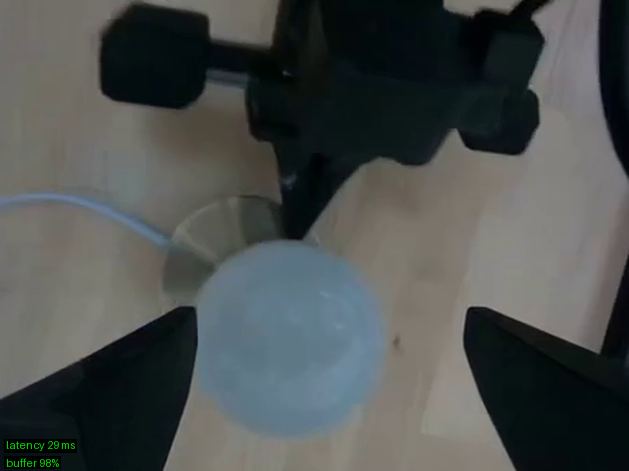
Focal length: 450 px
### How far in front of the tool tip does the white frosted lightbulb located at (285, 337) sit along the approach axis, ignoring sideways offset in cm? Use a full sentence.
Measured along the approach axis, the fingertips are short of the white frosted lightbulb located at (285, 337) by 1.7 cm.

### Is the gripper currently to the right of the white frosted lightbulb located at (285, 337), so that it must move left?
Yes.

